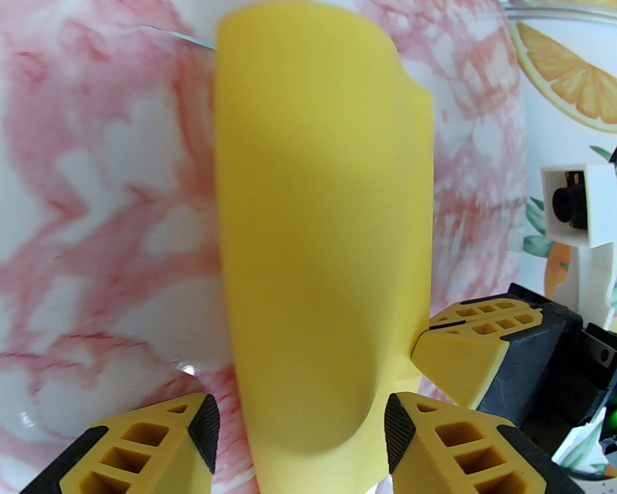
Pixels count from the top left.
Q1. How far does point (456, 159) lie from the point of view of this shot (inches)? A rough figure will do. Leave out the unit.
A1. 7

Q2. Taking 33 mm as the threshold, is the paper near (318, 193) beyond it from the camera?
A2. yes

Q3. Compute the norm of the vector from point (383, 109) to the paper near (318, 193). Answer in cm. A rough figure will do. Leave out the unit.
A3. 3

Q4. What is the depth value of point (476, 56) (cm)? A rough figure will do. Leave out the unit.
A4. 22

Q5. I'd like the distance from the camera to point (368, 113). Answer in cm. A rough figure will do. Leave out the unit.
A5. 7

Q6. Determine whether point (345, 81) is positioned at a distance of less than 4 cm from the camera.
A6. no

